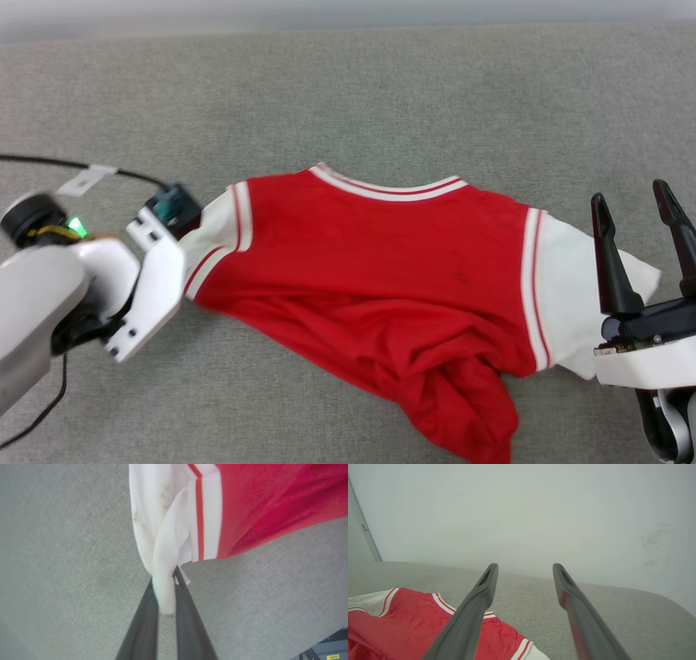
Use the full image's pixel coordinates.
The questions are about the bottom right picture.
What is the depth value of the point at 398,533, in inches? 28.0 in
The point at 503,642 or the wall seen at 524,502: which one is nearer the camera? the point at 503,642
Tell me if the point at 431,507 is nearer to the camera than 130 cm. yes
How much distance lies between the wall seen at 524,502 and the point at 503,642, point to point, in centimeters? 46.1 cm
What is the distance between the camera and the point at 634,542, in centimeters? 48.1 cm
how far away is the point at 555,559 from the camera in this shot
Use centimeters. 57.3 cm
